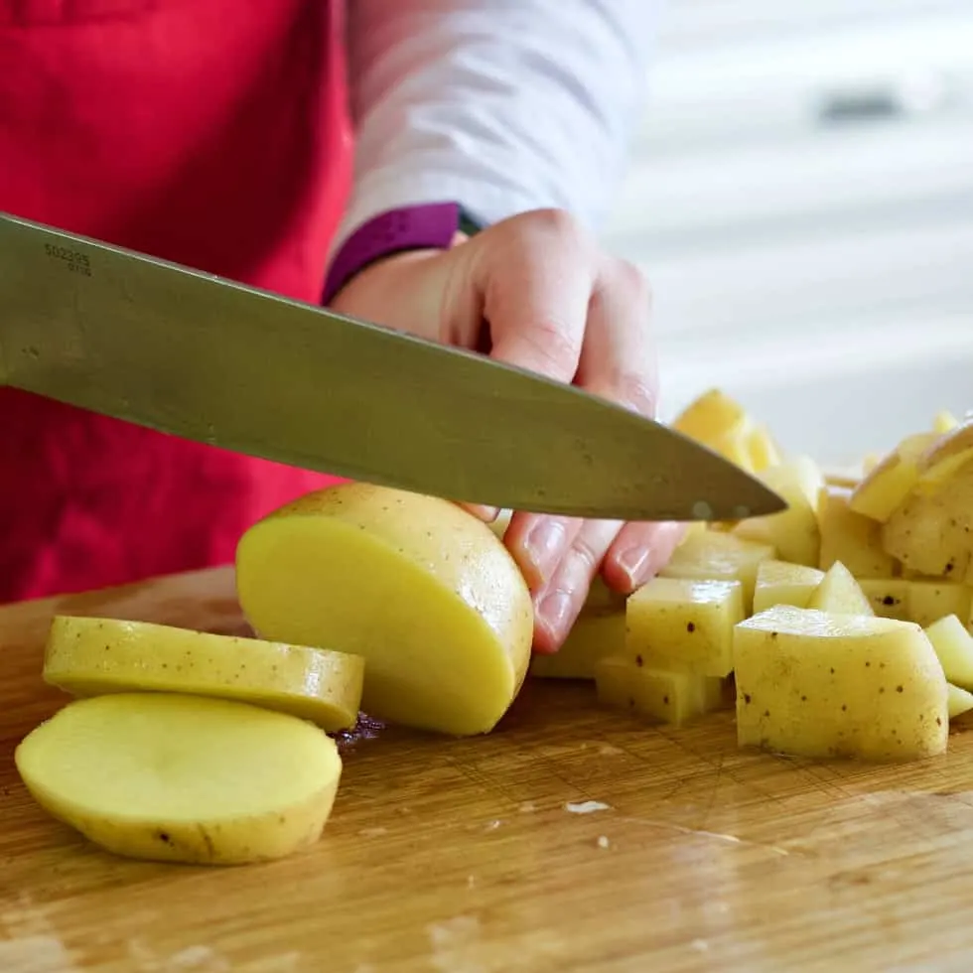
Operator: Could you tell me how far apart the purple wristband at (392, 239) and the diced potato cube at (839, 685) really are?
a) 0.186 meters b) 0.687 meters c) 0.097 meters d) 0.357 meters
Robot: a
Operator: Work out how long the potato slice at (183, 776) is.
a) 0.129 meters b) 0.063 meters
Robot: b
Operator: Say the depth of the purple wristband at (392, 239).
a) 0.279 meters b) 0.605 meters c) 0.189 meters d) 0.411 meters
Robot: b
Operator: Next: overall length of the diced potato cube at (839, 685).
a) 0.025 meters b) 0.045 meters
Robot: b
